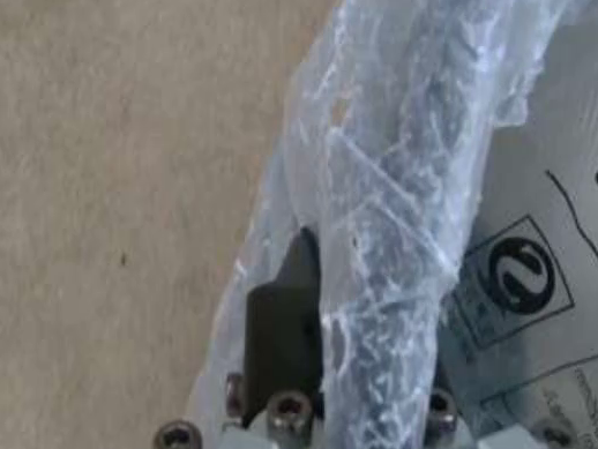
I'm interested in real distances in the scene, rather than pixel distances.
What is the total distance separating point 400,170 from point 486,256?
164 millimetres

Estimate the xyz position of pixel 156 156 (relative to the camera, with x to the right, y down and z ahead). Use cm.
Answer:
(-11.0, -3.9, 43.2)

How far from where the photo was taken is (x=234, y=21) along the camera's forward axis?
0.464 m

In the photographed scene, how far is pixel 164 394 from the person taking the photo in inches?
16.02

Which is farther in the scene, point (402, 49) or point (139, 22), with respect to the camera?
point (139, 22)

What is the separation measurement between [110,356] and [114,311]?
2.5 cm

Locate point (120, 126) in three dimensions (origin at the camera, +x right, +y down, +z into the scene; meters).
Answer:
(-0.137, -0.056, 0.430)

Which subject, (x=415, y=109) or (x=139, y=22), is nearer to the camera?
(x=415, y=109)

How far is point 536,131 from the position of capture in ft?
0.750

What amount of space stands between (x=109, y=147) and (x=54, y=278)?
3.33 inches

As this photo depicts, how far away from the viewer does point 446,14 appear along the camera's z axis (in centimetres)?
10.8

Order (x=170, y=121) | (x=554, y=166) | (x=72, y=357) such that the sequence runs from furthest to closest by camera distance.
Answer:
(x=170, y=121) → (x=72, y=357) → (x=554, y=166)

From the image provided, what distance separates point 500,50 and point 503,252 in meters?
0.157

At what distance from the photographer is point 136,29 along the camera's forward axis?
445mm

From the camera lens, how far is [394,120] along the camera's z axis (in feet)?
0.355

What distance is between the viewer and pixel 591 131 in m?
0.222

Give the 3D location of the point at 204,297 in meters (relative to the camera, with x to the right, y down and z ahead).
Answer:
(-0.072, 0.041, 0.422)

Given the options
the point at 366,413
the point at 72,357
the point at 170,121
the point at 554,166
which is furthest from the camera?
the point at 170,121

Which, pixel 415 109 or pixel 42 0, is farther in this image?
pixel 42 0

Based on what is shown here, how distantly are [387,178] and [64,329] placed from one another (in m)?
0.350

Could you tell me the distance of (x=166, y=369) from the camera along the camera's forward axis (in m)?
0.409

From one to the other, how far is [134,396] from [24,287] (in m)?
0.099

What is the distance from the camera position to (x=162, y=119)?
0.437 meters
